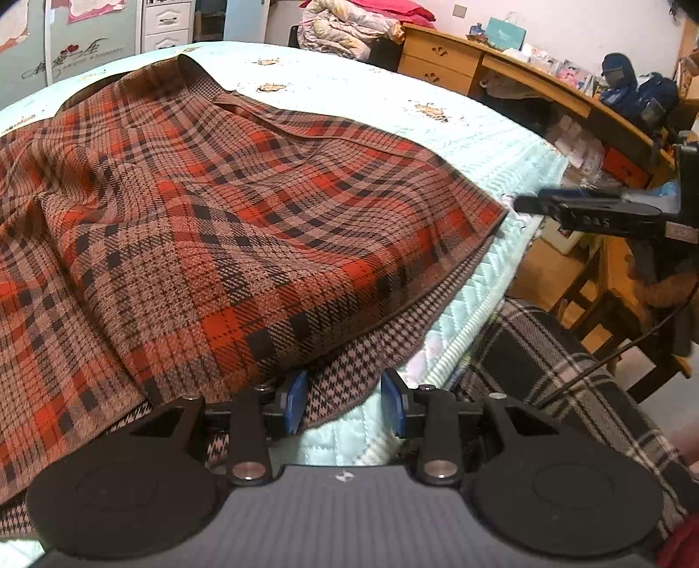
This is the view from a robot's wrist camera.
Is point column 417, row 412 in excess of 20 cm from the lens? Nope
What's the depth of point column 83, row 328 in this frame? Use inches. I'd say 5.5 in.
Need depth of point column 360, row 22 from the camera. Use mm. 1243 mm from the camera.
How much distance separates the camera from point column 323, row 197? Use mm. 250 mm, roughly.
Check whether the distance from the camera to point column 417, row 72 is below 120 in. Yep
